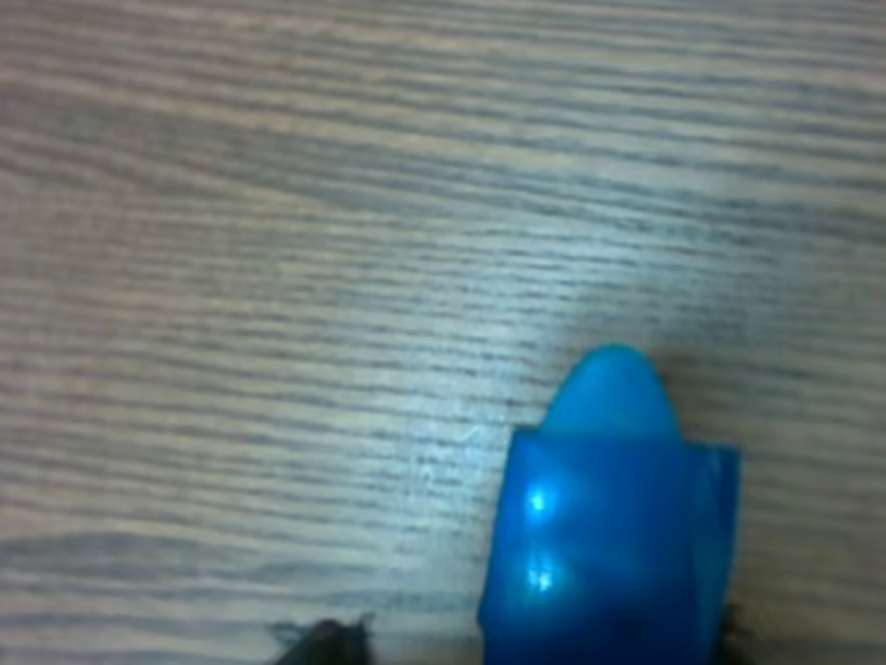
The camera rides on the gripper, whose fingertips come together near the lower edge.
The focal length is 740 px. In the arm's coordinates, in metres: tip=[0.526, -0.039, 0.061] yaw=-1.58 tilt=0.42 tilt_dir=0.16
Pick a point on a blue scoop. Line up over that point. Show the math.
Blue scoop: pixel (611, 562)
Spot straight below the gripper: (530, 661)
Gap right in the picture ≈ 0.010 m
Gap up in the picture ≈ 0.018 m
Picture right, in the arm's axes = (cos(yaw), sin(yaw)) = (cos(-1.58), sin(-1.58)) = (-0.009, -1.000)
Picture up, in the arm's axes = (-sin(yaw), cos(yaw)) = (1.000, -0.009)
Move = gap right × picture right + gap up × picture up = 0.010 × (-0.009, -1.000) + 0.018 × (1.000, -0.009) = (0.018, -0.010) m
Goal = tip + move = (0.526, -0.039) + (0.018, -0.010) = (0.544, -0.049) m
Distance to move = √(0.018² + (-0.010)²) = 0.021 m
Lined up already (within 0.02 m)? 0.021 ≥ 0.02, so no
